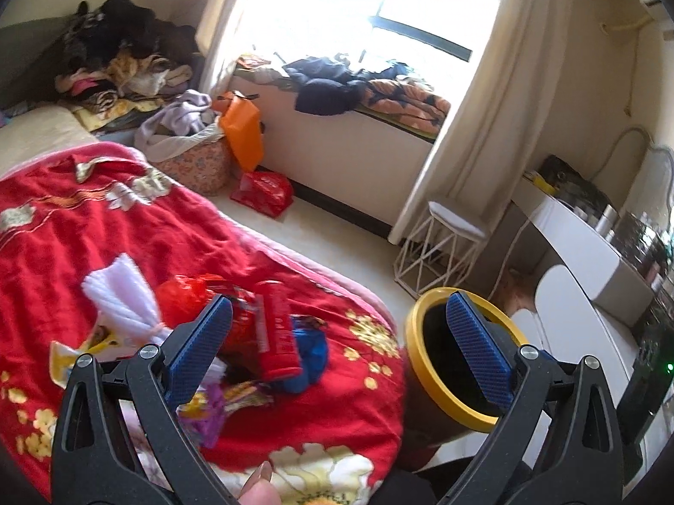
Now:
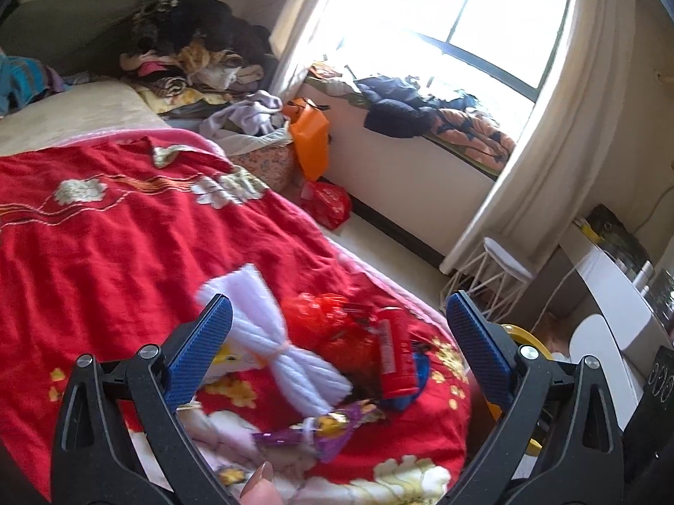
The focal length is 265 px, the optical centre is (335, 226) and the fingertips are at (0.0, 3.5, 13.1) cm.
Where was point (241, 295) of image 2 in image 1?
[119, 283]
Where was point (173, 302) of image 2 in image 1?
[82, 300]
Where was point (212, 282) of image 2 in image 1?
[94, 274]
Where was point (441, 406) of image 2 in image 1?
[353, 386]
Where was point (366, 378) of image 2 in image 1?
[247, 358]
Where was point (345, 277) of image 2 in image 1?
[244, 258]
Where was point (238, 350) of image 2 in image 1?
[119, 334]
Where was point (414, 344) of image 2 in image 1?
[298, 319]
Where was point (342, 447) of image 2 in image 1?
[219, 431]
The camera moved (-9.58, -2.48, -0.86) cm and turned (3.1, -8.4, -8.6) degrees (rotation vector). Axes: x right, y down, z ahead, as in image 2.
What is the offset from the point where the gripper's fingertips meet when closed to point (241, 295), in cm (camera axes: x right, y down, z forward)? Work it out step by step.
In image 1: (119, 283)
Lens distortion: too large to triangulate
Estimated depth ≈ 21.1 cm
Right of the camera ≈ -8.0 cm
Down from the camera ≈ 5.9 cm
Offset = (right, down, depth) - fingertips = (-8.0, 5.9, 21.1) - (0.0, 3.5, 13.1) = (-8.0, 2.4, 8.0) cm
Between the fingers? no
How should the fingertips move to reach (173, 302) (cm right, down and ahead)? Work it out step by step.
In image 1: (82, 300)
Lens distortion: too large to triangulate
Estimated depth ≈ 22.1 cm
Right of the camera ≈ -16.2 cm
Down from the camera ≈ 7.6 cm
Offset = (right, down, depth) - fingertips = (-16.2, 7.6, 22.1) - (0.0, 3.5, 13.1) = (-16.2, 4.1, 9.0) cm
Between the fingers? no
